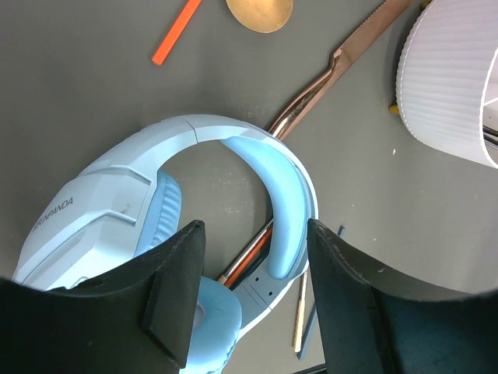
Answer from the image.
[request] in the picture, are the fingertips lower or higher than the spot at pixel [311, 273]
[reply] Higher.
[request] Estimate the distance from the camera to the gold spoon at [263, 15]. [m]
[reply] 0.195
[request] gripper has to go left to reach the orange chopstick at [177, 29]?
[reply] Yes.
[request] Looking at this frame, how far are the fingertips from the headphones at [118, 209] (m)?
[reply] 0.069
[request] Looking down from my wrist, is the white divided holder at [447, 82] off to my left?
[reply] No.
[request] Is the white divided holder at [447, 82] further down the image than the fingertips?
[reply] No.
